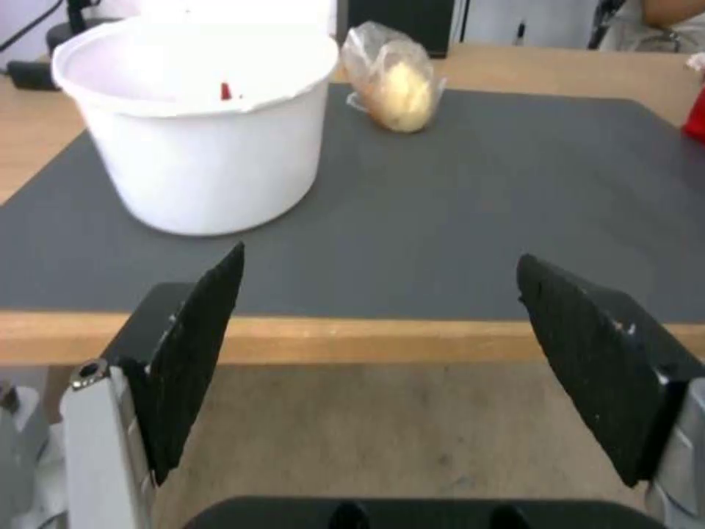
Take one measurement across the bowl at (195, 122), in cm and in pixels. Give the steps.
Physical size ≈ 17.9 cm
Endpoints: (85, 124), (324, 120)
Apparent size = √((324 - 85)² + (124 - 120)²) = 239 px
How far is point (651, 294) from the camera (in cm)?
28.4
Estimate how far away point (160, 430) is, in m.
0.080
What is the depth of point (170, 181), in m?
0.262
